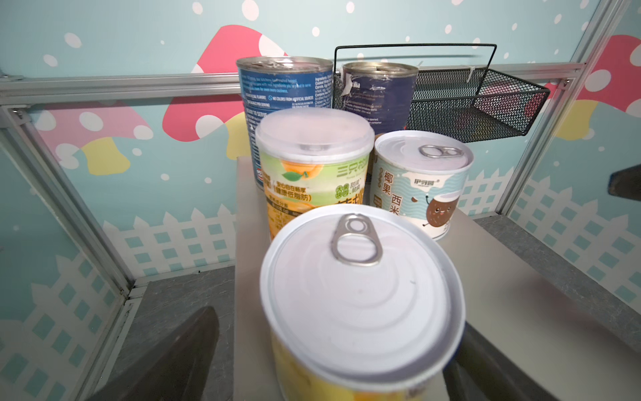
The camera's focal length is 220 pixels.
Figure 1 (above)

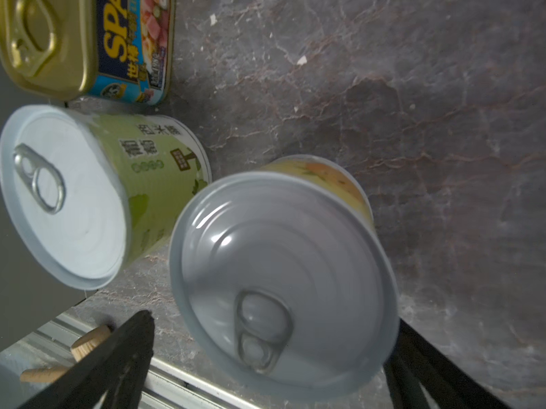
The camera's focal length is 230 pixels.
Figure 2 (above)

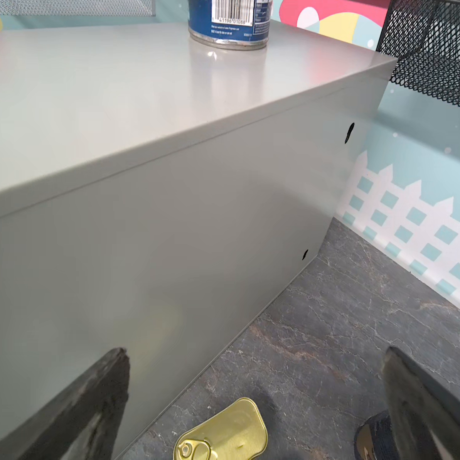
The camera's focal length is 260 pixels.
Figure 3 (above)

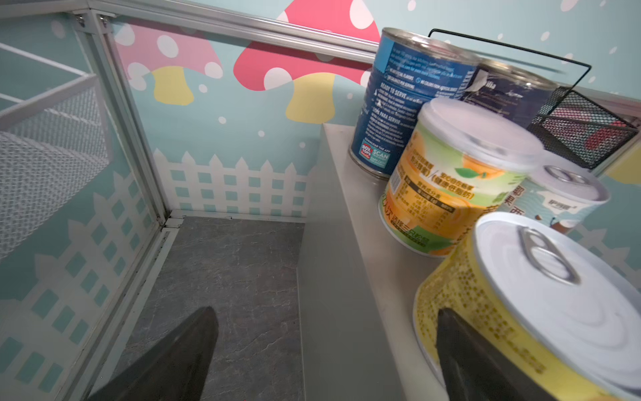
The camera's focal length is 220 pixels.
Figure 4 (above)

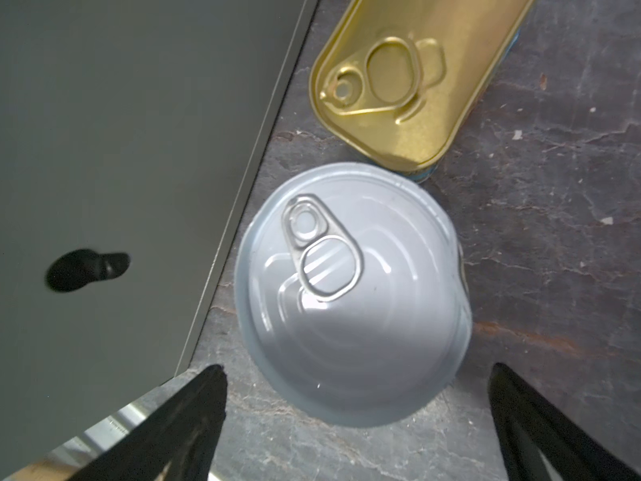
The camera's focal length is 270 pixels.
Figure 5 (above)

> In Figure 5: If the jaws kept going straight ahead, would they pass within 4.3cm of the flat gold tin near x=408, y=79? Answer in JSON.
{"estimate": false}
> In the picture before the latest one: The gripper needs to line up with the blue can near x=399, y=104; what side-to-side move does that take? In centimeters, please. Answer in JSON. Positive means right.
{"right_cm": 6.5}
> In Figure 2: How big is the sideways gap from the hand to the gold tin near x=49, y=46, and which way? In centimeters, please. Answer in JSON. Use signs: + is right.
{"right_cm": -8.8}
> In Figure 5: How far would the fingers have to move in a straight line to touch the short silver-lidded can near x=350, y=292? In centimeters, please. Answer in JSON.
{"estimate_cm": 3.4}
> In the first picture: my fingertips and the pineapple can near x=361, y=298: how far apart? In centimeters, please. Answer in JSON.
{"estimate_cm": 2.6}
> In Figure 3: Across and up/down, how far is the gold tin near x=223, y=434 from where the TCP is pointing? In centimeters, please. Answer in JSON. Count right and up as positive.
{"right_cm": -3.3, "up_cm": -24.7}
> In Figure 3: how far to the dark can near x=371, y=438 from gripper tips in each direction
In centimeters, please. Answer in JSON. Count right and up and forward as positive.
{"right_cm": 13.7, "up_cm": -26.0, "forward_cm": 9.7}
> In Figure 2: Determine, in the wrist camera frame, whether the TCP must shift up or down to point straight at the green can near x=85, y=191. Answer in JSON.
{"estimate": "up"}
